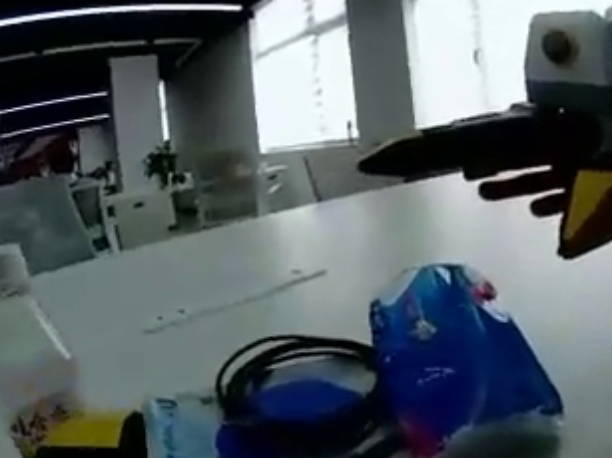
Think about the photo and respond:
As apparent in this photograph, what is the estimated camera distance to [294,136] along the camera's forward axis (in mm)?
4475

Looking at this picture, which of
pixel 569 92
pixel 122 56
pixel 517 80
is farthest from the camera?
pixel 122 56

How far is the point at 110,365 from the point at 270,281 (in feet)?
0.93

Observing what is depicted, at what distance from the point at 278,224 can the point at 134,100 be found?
564.6 cm

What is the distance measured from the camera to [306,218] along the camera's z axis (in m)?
1.13

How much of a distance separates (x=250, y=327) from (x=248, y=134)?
4887 mm

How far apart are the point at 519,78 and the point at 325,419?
264.8 centimetres

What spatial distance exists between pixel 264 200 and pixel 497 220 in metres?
2.29

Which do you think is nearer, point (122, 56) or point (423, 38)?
point (423, 38)

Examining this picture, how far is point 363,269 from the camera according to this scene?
0.63 metres

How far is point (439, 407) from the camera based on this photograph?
8.68 inches

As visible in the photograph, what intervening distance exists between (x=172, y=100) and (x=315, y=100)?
362.6 centimetres

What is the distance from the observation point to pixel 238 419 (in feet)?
0.89

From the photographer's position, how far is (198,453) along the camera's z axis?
0.25 m

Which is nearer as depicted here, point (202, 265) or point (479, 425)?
point (479, 425)

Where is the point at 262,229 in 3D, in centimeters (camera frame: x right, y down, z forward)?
(-11.0, 0.3, 104.7)

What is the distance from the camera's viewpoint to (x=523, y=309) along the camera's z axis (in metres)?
0.40

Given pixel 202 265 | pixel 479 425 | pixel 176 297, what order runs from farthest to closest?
pixel 202 265, pixel 176 297, pixel 479 425

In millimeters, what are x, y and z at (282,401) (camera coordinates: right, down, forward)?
(-21, 124, 290)

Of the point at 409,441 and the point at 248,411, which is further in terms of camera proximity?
the point at 248,411

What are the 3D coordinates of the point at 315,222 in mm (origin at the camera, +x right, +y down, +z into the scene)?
(24, -17, 1039)

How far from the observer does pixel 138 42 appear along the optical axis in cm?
531.9

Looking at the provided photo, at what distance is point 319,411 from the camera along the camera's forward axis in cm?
26.9
